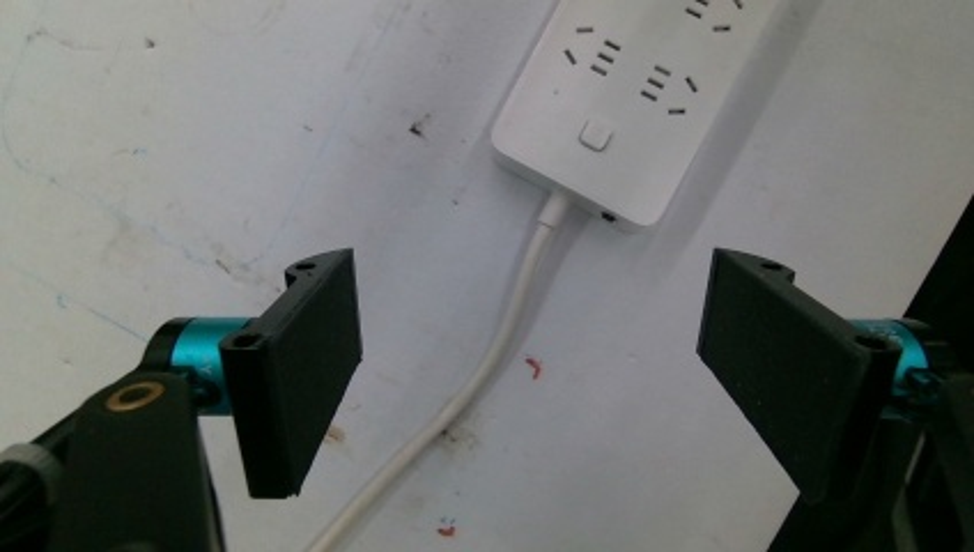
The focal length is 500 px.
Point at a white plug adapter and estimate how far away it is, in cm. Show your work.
Pixel: (635, 65)
Opposite edges: (544, 30), (711, 122)
Size in the image = sqrt((711 - 544)^2 + (122 - 30)^2) = 191 px
True size ≈ 8.5 cm
Distance from the camera = focal length * true size / size in the image = 500 * 8.5 / 191 = 22.3 cm
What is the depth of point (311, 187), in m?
0.260
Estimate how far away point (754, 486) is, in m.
0.245
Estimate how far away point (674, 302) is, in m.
0.248
